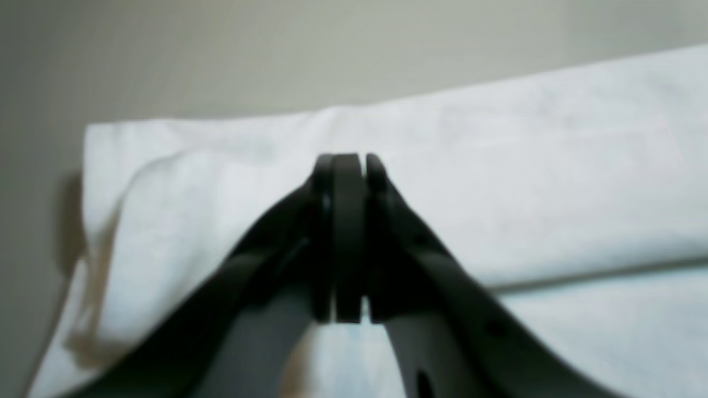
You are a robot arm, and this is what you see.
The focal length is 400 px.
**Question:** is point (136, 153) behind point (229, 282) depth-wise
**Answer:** Yes

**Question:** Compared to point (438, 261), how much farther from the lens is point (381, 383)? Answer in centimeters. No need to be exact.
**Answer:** 6 centimeters

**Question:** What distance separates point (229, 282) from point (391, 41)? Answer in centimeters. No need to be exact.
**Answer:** 17 centimeters

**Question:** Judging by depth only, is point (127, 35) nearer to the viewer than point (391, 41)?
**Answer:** No

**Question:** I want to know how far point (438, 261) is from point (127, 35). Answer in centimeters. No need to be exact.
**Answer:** 25 centimeters

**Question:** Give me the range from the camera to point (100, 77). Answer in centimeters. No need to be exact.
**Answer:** 23 centimeters

